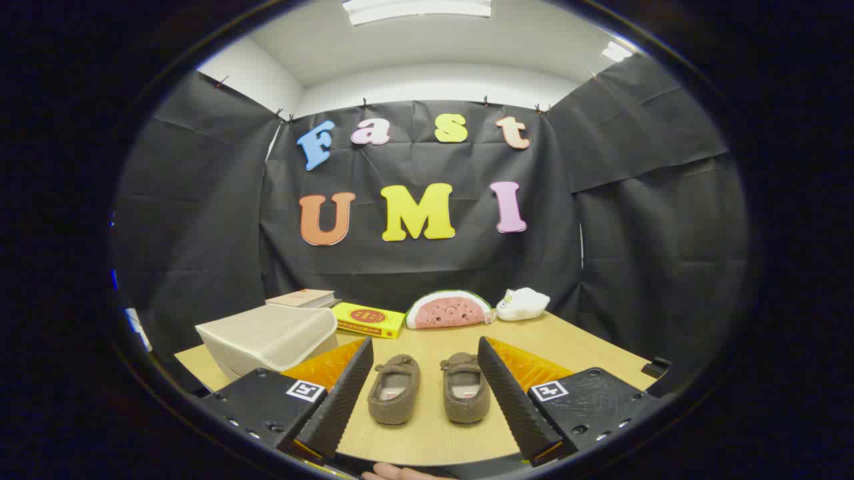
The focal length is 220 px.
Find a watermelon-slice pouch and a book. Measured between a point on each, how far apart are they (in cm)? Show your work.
Watermelon-slice pouch: at (448, 311), depth ≈ 69.1 cm
Book: at (301, 298), depth ≈ 67.2 cm
Gap across the image ≈ 54.4 cm
Depth gap = 69.1 − 67.2 = 1.9 cm
Total distance = √(gap across the image² + depth gap²) = √(54.4² + 1.9²) = 54.4 cm
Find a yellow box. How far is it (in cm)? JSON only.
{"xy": [369, 320], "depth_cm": 65.2}
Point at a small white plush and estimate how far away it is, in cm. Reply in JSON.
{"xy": [522, 303], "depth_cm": 68.0}
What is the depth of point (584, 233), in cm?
95.9
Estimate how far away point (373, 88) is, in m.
1.154
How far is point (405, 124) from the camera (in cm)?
110.6
